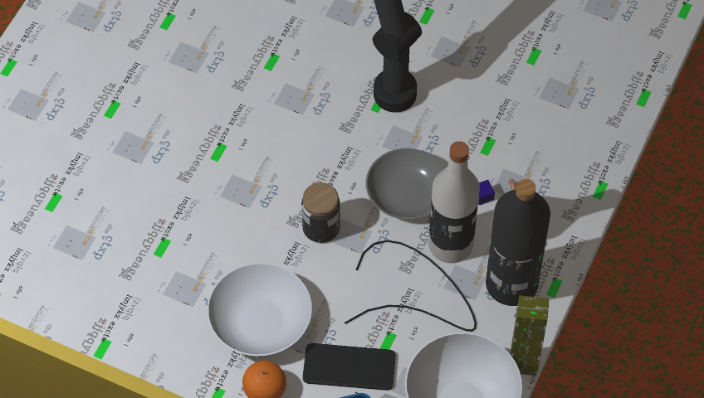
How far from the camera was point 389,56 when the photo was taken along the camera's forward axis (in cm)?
336.8

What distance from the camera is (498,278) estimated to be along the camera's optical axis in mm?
3252

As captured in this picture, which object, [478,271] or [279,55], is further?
[279,55]

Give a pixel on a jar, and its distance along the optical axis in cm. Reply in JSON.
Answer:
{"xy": [320, 212], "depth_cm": 328.6}

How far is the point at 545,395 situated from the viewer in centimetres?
393.4

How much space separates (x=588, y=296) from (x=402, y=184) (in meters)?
0.765

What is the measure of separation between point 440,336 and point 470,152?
0.402 metres

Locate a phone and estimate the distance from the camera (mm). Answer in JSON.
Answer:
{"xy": [349, 366], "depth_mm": 3247}

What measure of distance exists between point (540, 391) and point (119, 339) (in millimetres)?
1011

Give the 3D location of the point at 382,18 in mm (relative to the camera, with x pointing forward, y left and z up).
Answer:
(3313, -50, 299)

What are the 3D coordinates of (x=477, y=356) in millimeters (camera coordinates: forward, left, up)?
(3233, -203, -256)

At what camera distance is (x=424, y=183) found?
3.429 m

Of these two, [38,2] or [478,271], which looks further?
[38,2]

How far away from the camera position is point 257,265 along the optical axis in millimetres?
3301

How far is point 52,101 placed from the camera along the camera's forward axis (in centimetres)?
351.8

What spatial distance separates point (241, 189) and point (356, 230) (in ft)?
0.702

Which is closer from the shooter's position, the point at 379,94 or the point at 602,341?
the point at 379,94

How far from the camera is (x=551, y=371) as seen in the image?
396.0 centimetres

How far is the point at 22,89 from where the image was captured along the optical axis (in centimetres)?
353.1
